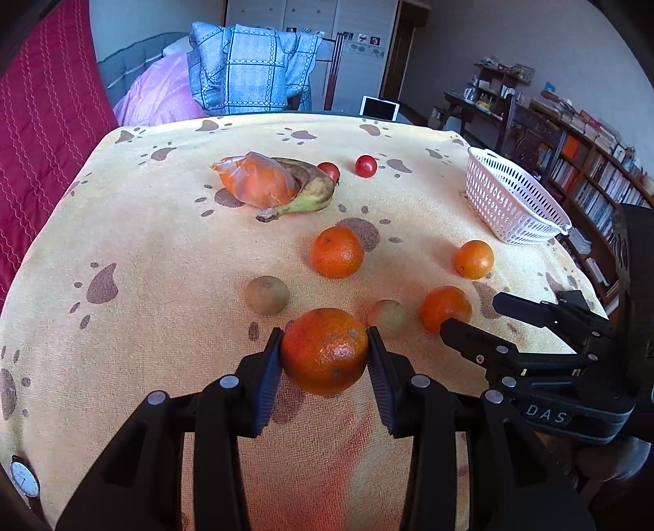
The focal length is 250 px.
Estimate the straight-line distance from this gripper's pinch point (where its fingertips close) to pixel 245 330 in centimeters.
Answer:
6.2

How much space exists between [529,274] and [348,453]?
11.76 inches

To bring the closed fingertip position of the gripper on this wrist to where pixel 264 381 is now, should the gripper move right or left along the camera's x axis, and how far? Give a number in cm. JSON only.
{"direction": "left", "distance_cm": 2.1}

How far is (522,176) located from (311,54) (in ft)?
2.320

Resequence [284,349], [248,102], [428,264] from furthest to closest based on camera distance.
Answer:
[248,102] → [428,264] → [284,349]

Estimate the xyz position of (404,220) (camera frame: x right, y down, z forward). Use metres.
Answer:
(0.087, -0.054, 0.263)

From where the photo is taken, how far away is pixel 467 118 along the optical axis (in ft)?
8.192

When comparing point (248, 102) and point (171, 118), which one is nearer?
point (248, 102)

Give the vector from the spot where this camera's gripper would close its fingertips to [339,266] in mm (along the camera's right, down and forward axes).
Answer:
(11, -37, 52)

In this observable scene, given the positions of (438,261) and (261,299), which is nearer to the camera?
(261,299)

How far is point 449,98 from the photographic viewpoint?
227.0 centimetres

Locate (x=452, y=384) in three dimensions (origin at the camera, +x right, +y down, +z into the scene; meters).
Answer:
(0.094, 0.084, 0.154)

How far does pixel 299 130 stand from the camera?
385 mm

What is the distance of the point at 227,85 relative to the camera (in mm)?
488

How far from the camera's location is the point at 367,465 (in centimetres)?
11.4

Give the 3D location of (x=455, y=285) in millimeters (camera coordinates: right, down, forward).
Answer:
(124, 15, 215)

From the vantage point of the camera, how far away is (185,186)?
0.249 m

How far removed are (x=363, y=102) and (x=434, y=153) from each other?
47.33 inches

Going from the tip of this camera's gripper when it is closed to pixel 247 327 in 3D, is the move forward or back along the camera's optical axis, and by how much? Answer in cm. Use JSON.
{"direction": "forward", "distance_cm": 3.3}

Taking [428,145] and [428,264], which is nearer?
[428,264]

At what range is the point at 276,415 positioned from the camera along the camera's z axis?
0.130 metres

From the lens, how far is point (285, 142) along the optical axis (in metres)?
0.348

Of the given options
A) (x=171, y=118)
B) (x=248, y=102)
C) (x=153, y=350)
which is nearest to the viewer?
(x=153, y=350)

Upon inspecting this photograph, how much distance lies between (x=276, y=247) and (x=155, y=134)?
1.179 feet

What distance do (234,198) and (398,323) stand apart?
202 millimetres

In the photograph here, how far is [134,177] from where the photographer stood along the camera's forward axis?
247mm

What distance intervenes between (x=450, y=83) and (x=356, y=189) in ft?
13.064
